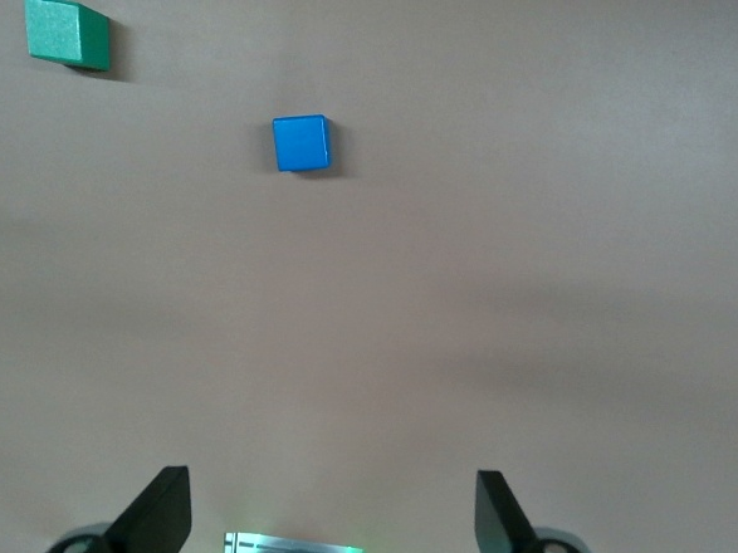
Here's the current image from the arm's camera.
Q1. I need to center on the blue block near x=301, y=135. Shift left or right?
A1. Left.

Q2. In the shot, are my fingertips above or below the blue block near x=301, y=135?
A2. Below.

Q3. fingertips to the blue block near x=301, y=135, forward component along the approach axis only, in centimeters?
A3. About 32.8 centimeters.

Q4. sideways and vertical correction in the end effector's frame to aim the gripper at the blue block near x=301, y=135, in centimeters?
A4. Left: 5.3 centimeters, up: 18.6 centimeters.

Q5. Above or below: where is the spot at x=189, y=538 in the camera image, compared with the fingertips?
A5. Below.

